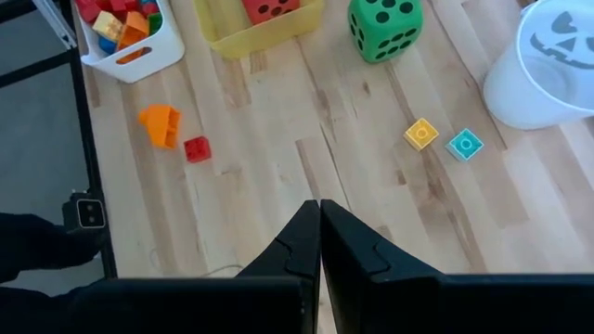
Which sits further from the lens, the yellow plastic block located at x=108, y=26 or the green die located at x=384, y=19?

The yellow plastic block

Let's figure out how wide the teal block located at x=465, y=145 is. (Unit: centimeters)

3.9 cm

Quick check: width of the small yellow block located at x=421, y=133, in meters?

0.038 m

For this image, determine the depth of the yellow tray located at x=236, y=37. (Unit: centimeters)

43.3 cm

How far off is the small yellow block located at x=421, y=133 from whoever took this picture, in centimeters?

41.2 cm

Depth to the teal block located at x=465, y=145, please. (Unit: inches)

16.0 in

